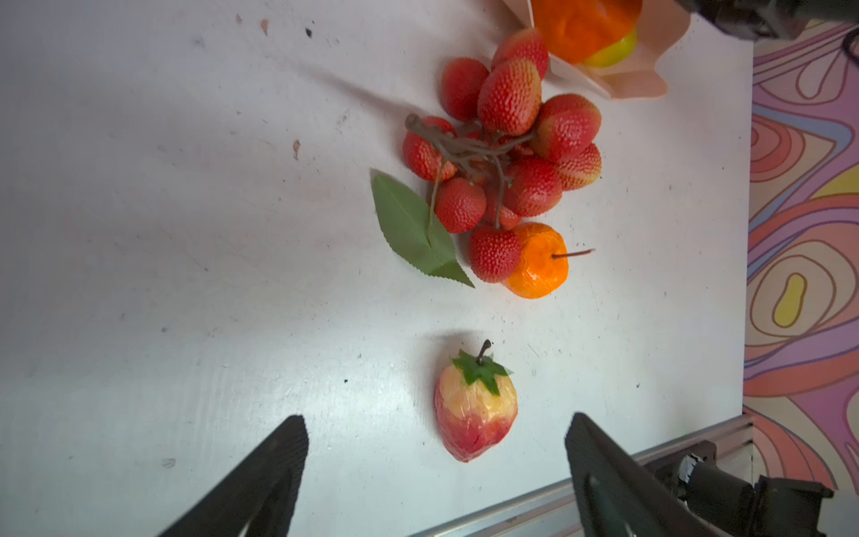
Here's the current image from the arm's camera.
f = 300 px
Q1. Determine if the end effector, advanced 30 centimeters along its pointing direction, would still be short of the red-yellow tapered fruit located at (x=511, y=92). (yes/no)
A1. No

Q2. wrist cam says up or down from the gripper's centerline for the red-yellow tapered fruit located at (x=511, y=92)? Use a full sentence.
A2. To face the red-yellow tapered fruit located at (x=511, y=92) head-on, the arm should shift in its camera frame up.

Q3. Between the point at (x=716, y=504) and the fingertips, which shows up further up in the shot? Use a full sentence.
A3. In the shot, the fingertips appear further up.

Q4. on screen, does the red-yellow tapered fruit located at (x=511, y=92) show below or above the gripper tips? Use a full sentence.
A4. The red-yellow tapered fruit located at (x=511, y=92) appears above the gripper tips in the photo.

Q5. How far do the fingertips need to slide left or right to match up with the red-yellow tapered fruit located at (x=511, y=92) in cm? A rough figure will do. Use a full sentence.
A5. The TCP must translate sideways to align with the red-yellow tapered fruit located at (x=511, y=92), by 5 centimeters right.

